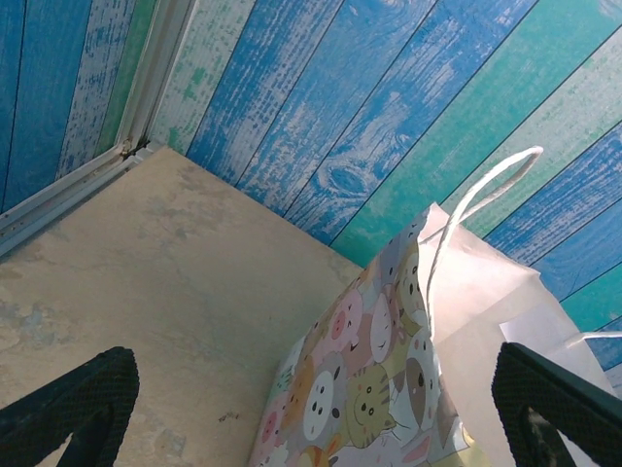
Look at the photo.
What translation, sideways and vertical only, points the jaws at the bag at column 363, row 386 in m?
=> right: 0.031 meters, then down: 0.118 meters
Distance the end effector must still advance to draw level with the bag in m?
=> ~0.096 meters
